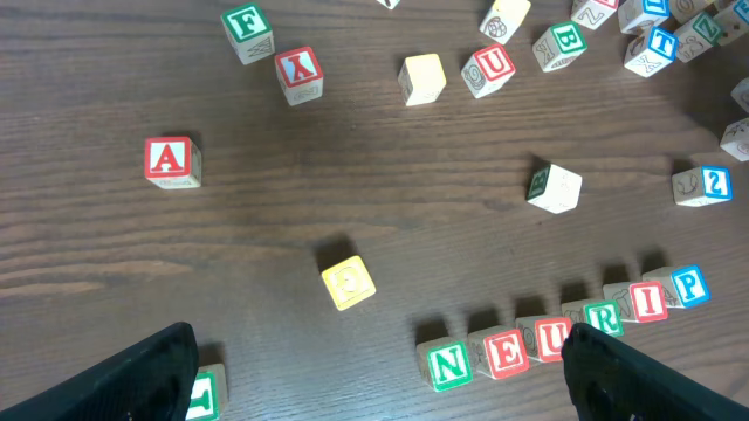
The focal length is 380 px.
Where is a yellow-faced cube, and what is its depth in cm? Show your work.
Pixel: (349, 284)
Edge pixels: (339, 263), (358, 302)
Apparent size = √((358 - 339)² + (302 - 263)²) = 43 px
True size ≈ 3.0 cm
Depth = focal length · true size / apparent size = 380 · 3.0 / 43 = 26.5 cm
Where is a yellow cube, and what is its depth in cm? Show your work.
Pixel: (423, 81)
Edge pixels: (417, 57), (426, 102)
Apparent size = √((426 - 417)² + (102 - 57)²) = 46 px
True size ≈ 3.7 cm
Depth = focal length · true size / apparent size = 380 · 3.7 / 46 = 30.6 cm
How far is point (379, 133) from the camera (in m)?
0.33
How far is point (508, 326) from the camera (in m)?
0.31
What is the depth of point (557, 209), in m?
0.33
